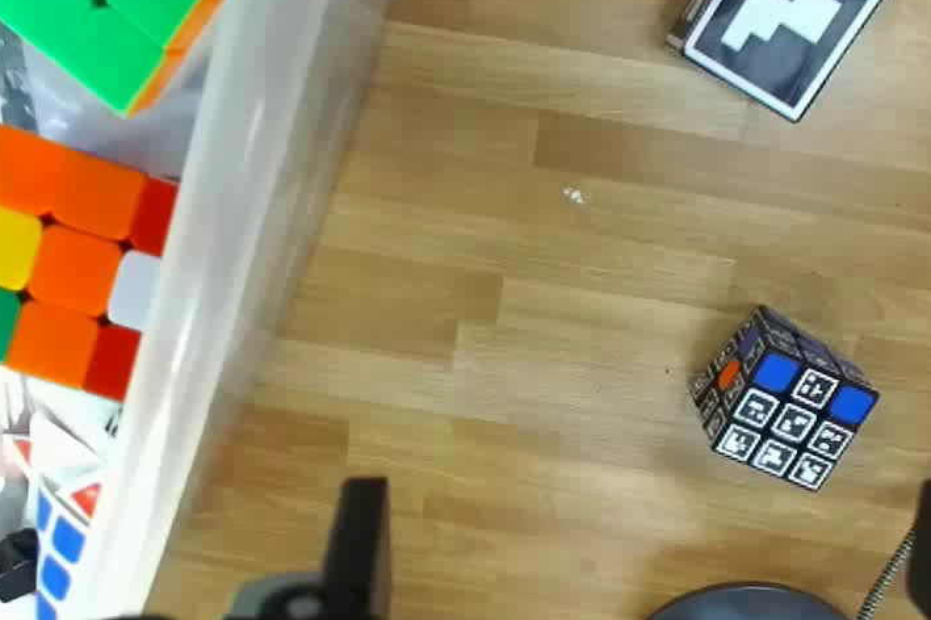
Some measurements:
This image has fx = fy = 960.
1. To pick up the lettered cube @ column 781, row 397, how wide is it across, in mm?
Roughly 76 millimetres
